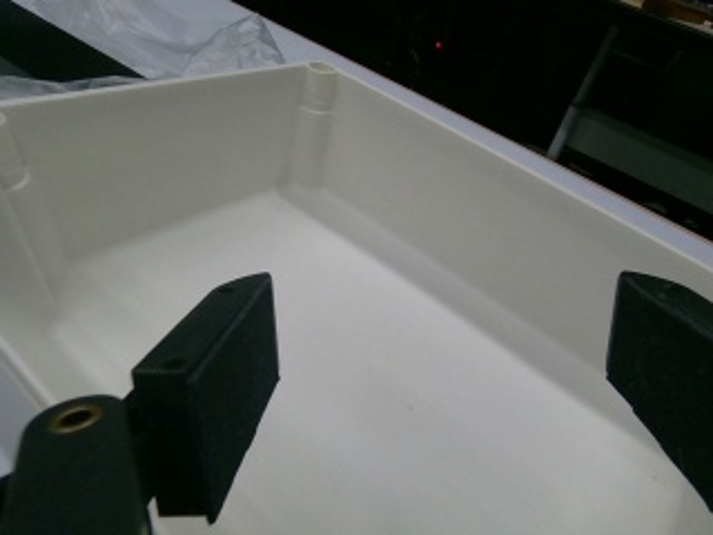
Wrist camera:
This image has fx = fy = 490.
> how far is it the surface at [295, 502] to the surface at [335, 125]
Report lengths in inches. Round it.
~9 inches
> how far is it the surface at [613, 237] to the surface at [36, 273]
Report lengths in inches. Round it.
~10 inches
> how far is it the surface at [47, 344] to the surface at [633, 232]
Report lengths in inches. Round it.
~10 inches
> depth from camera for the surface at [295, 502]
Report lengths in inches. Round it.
~7 inches
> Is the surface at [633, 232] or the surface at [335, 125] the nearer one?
The surface at [633, 232]
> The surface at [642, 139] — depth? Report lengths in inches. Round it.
~61 inches
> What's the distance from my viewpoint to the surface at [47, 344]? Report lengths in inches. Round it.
~8 inches
